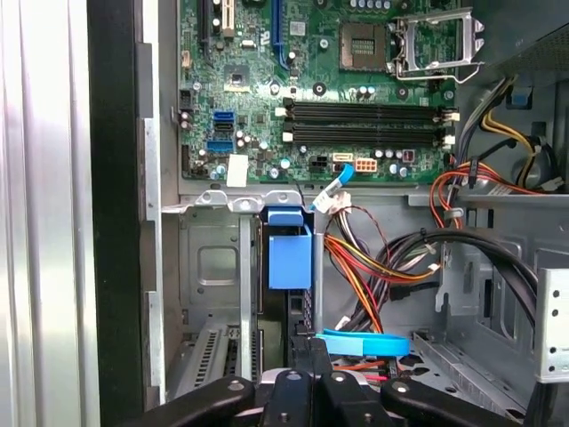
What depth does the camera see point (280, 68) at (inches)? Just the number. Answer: 12.0
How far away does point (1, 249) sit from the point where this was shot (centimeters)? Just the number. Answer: 31.1
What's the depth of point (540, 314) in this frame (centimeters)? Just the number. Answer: 18.4
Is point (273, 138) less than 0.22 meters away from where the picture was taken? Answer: nope
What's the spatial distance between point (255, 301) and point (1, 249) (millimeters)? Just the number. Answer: 274
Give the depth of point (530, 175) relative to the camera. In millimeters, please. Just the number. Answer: 340
